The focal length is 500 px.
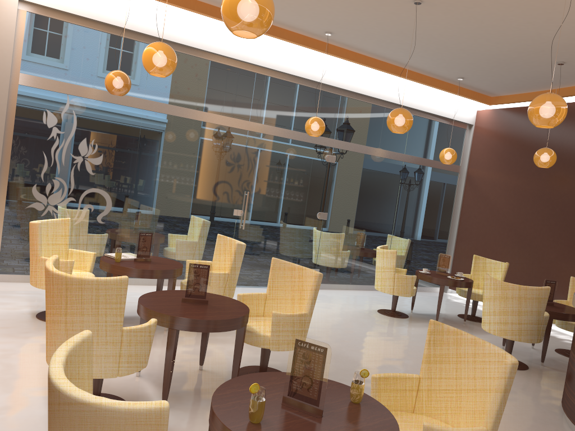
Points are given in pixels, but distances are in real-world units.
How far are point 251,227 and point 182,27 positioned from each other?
315 cm

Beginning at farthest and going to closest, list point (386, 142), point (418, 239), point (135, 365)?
point (418, 239) > point (386, 142) > point (135, 365)

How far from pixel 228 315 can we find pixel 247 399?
1.45m

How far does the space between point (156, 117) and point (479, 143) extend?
21.1 feet

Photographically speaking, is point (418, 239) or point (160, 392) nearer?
point (160, 392)

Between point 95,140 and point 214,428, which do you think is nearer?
point 214,428

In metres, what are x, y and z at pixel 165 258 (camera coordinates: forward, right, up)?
(5.78, -1.42, -0.51)

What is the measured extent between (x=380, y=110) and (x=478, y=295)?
3.63 metres

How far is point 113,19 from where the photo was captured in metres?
6.56

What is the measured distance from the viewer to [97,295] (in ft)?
9.82

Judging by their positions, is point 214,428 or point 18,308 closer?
point 214,428

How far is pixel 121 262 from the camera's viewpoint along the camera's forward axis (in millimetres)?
5185

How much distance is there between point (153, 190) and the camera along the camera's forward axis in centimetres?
716

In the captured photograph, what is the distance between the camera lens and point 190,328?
353 centimetres

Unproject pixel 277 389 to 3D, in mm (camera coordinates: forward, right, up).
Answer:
(2505, -49, -874)

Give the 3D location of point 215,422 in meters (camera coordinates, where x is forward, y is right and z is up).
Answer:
(2.13, -0.31, -0.88)

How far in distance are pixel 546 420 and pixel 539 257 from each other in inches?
194

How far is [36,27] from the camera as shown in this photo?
20.4ft

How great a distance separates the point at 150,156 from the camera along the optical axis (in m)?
7.09

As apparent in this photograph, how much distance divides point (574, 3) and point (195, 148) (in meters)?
5.03

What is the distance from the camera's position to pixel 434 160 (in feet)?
32.3

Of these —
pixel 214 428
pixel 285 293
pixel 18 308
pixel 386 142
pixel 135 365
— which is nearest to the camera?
pixel 214 428

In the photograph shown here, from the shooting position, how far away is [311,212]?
337 inches
